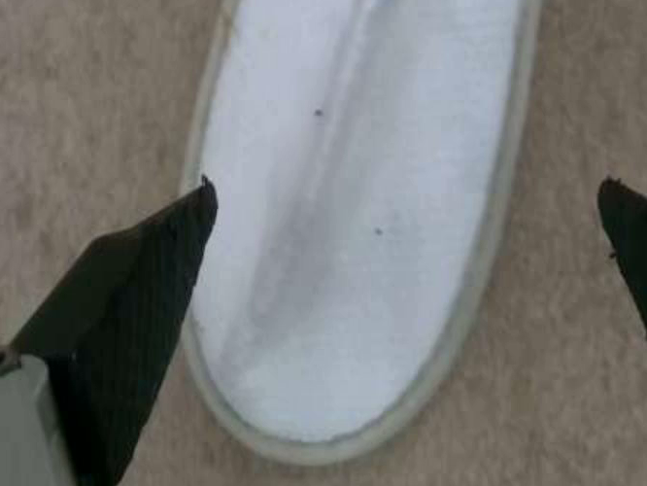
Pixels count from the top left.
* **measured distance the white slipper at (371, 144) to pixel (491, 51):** 1.9 in
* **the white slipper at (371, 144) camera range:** 6.3 in
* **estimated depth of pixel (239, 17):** 6.7 in
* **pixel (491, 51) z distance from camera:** 6.0 in
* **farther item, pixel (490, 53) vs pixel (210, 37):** pixel (210, 37)
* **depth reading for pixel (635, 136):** 6.2 in
